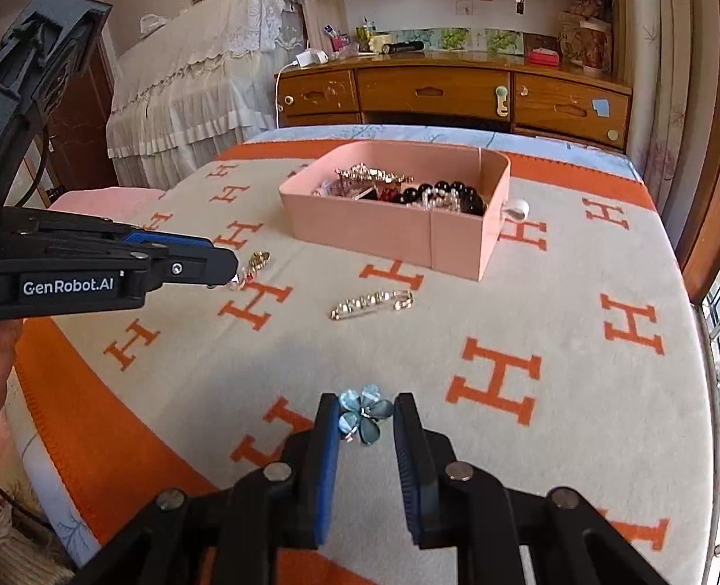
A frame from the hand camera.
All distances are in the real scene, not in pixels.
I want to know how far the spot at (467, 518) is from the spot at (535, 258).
~22.7 cm
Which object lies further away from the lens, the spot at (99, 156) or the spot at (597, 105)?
The spot at (99, 156) is deeper.
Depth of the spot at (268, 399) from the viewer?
Approximately 18.9 cm.
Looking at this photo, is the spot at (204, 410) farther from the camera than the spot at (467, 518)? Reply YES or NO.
YES
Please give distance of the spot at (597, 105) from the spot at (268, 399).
Straight line: 101.4 cm.
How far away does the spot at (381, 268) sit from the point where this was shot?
Estimated at 26.1 cm.
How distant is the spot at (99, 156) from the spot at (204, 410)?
Roughly 353.1 cm.
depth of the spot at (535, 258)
Looks like 24.5 cm.
